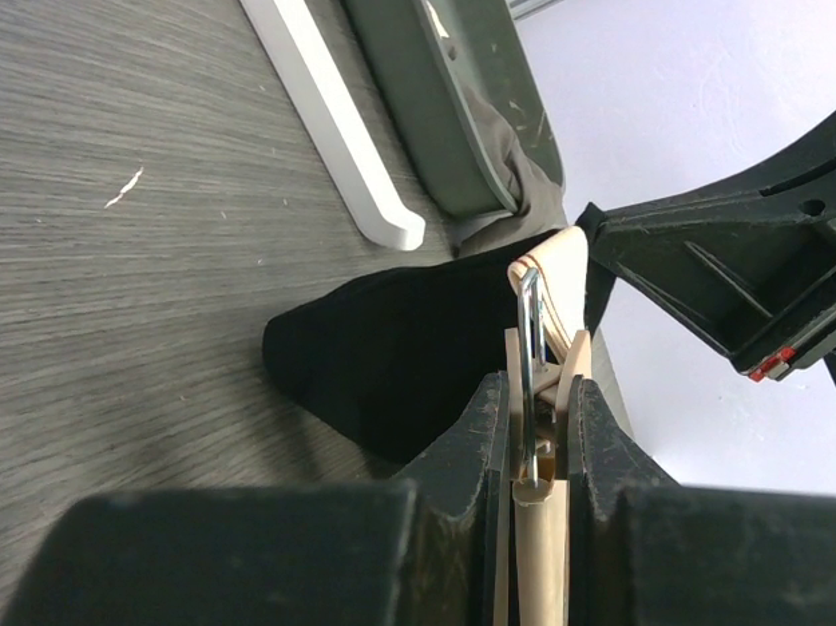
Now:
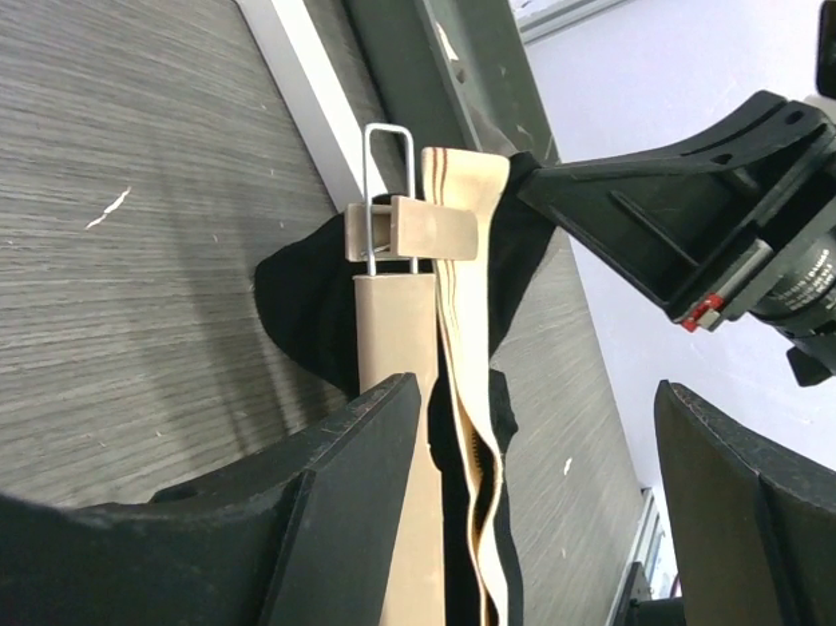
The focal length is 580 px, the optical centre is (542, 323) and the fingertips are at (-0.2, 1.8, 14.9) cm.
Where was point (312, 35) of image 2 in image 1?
[308, 19]
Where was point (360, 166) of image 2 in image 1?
[359, 147]
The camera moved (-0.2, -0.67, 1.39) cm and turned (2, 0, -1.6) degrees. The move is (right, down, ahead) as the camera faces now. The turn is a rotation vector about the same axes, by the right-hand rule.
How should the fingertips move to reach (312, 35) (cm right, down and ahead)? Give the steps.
Same point in image 1: (308, 19)
Lens distortion: small
Without the rotation = (308, 19) rotated by (-2, 0, 1.6) degrees = (320, 38)
Parallax in x = 320 - 312 = 8 px, too small to triangulate
Estimated depth: about 30.9 cm
Right of the camera: about -12.4 cm
Down from the camera: about -15.5 cm
From the fingertips = (right, down, depth) - fingertips = (-12.4, -15.5, 30.9) - (-0.2, 1.8, 14.9) = (-12.2, -17.3, 16.0) cm
Is that point where the fingertips would close? no
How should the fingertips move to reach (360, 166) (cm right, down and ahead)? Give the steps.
Same point in image 1: (359, 147)
Lens distortion: small
Without the rotation = (359, 147) rotated by (-2, 0, 1.6) degrees = (365, 164)
Parallax in x = 365 - 360 = 5 px, too small to triangulate
Estimated depth: about 32.3 cm
Right of the camera = (x - centre x) * depth / focal length = (360 - 542) * 32.3 / 580 = -10.1 cm
Down from the camera = (y - centre y) * depth / focal length = (166 - 323) * 32.3 / 580 = -8.7 cm
From the fingertips = (right, down, depth) - fingertips = (-10.1, -8.7, 32.3) - (-0.2, 1.8, 14.9) = (-9.9, -10.5, 17.4) cm
Is that point where the fingertips would close? no
